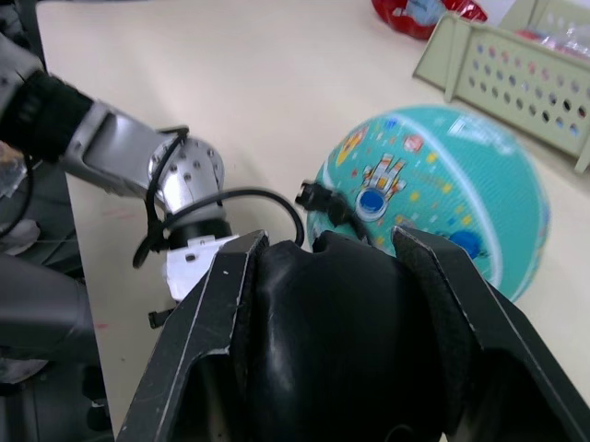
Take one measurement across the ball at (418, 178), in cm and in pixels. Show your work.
Real size ≈ 15.1 cm
Edge pixels: (337, 147), (546, 228)
Size in pixels = √((546 − 337)² + (228 − 147)²) = 224 px
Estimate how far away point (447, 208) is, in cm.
21.1
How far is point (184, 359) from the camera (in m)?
0.057
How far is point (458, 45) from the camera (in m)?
0.500
